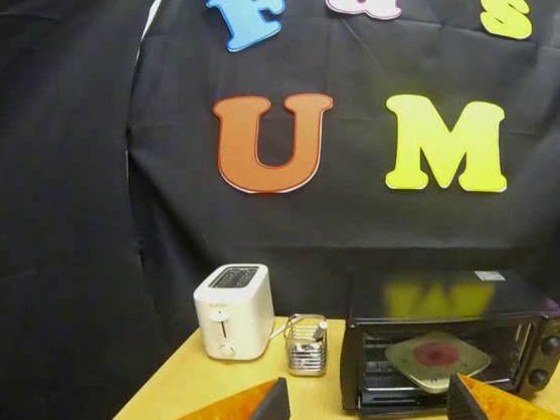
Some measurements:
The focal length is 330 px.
### I want to know how far the surface at x=544, y=167 is from the camera.
63.8 centimeters

### Estimate how far from the lens the surface at x=500, y=189 is.
68.3 centimeters

### Which object has the greater depth, the surface at x=458, y=266 or the surface at x=160, y=155?
the surface at x=160, y=155

### Quick one: depth of the surface at x=133, y=327?
76.0 centimeters

### 180 centimeters — is the surface at x=318, y=176 closer than that to the camera? Answer yes or no.
yes

### Check whether the distance from the camera to the surface at x=316, y=166 exceeds 130 centimeters. Answer yes or no.
no

